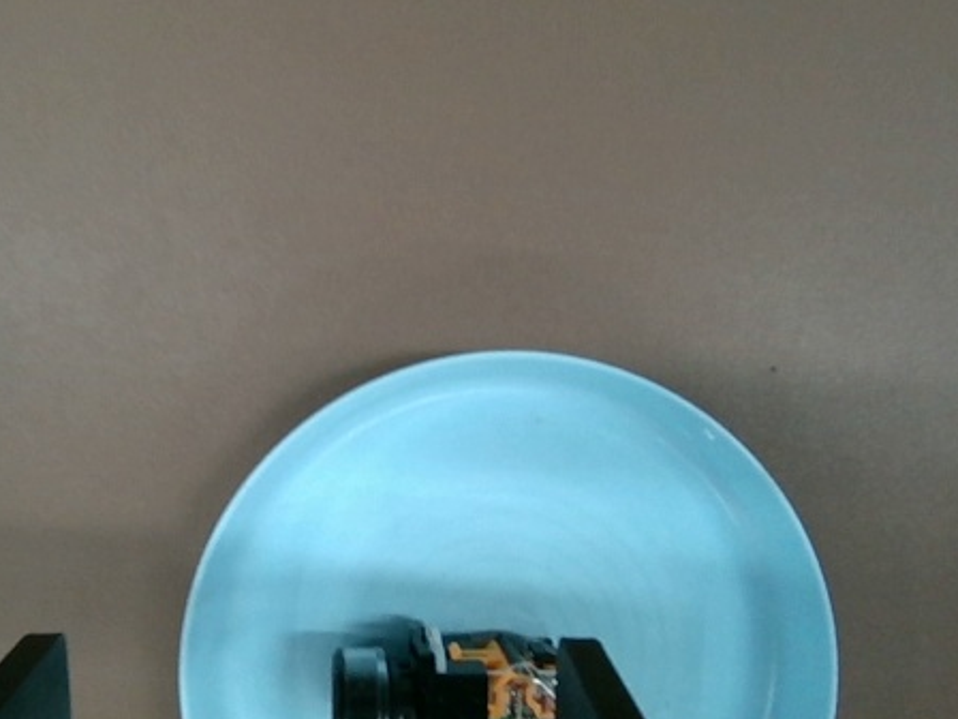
The arm's lateral step to align the jaws with the plate located at (529, 465) is 0.059 meters right.
From the hand's current position, the switch located at (454, 711) is to the right.
Relative to where the jaws point in the wrist view, the plate located at (529, 465) is 0.027 meters up.
The switch located at (454, 711) lies ahead of the gripper tips, along the gripper axis, by 0.056 meters.
The plate located at (529, 465) lies ahead of the gripper tips, along the gripper axis, by 0.083 meters.
